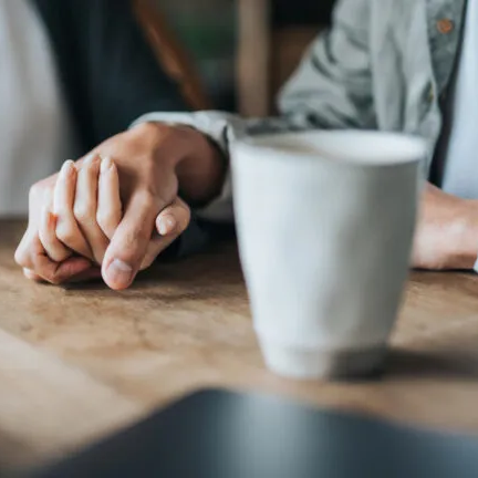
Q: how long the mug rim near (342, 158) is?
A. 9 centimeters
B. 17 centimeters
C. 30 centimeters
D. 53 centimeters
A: A
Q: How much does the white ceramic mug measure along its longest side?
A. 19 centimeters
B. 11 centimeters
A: B
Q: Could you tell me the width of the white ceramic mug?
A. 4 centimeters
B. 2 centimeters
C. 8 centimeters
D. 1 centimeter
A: C
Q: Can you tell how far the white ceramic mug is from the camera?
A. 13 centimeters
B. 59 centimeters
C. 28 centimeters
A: B
